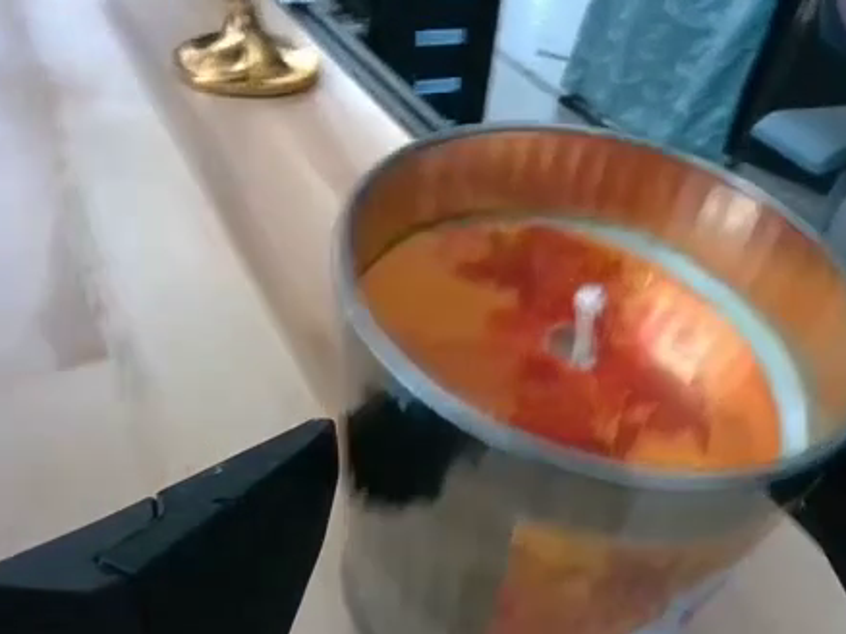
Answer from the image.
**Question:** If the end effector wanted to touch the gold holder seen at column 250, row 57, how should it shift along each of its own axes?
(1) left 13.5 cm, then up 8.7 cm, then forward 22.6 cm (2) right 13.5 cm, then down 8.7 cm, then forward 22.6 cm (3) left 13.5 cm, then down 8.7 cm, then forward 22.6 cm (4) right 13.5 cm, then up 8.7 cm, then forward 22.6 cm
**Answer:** (1) left 13.5 cm, then up 8.7 cm, then forward 22.6 cm

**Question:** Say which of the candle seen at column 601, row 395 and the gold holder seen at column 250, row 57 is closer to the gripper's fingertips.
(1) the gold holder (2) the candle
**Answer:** (2) the candle

